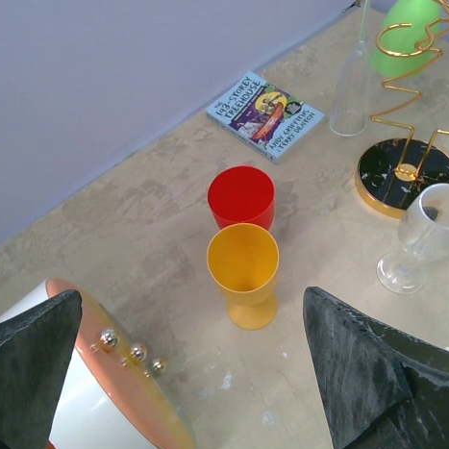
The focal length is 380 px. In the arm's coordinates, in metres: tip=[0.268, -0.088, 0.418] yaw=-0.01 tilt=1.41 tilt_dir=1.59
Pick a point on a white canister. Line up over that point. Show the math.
White canister: at (106, 409)
Where the gripper would land: (255, 419)
Error right in the image ≈ -0.099 m
Error up in the image ≈ -0.017 m (measured parallel to the ground, though from here the point appears above the landing spot)
Image right, in the arm's axes = (cos(yaw), sin(yaw)) = (cos(-0.01), sin(-0.01)) = (1.000, -0.010)
Image up, in the arm's axes = (-sin(yaw), cos(yaw)) = (0.010, 1.000)
Move = error right × image right + error up × image up = -0.099 × (1.000, -0.010) + (-0.017) × (0.010, 1.000) = (-0.099, -0.016) m
Goal = tip + move = (0.268, -0.088) + (-0.099, -0.016) = (0.169, -0.104) m
Length of the move = √((-0.099)² + (-0.016)²) = 0.100 m
Lined up to begin with (within 0.02 m)? 0.100 ≥ 0.02, so no
